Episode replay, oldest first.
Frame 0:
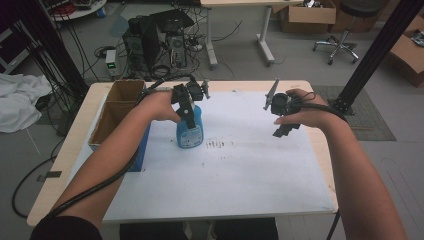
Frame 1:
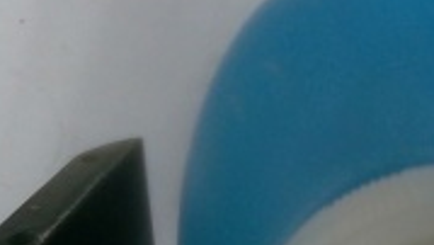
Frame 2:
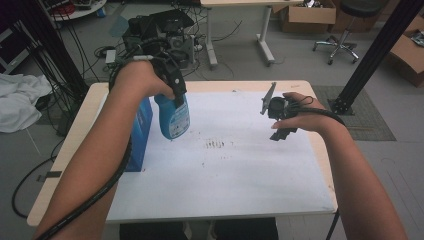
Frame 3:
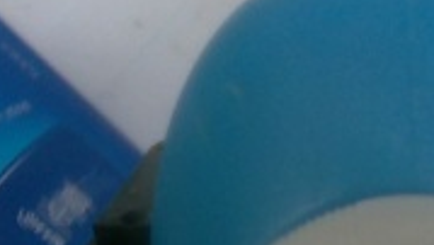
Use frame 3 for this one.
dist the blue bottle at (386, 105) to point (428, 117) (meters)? 0.007
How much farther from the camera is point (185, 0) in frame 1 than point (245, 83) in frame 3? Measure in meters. 0.124
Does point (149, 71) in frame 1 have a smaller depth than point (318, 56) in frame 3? no
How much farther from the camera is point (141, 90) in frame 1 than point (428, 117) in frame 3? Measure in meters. 0.145
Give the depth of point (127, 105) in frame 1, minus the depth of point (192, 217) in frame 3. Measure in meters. 0.135
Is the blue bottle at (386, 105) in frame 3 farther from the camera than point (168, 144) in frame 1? no
